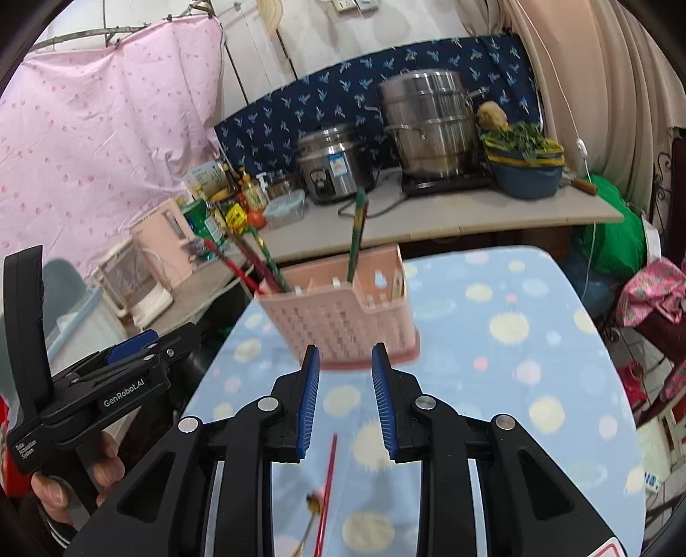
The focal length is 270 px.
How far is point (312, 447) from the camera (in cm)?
28.3
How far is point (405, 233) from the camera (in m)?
0.575
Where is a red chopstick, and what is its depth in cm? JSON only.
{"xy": [334, 441], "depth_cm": 28.3}
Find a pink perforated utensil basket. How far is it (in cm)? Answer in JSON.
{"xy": [332, 314], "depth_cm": 30.9}
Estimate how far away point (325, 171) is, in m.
0.805
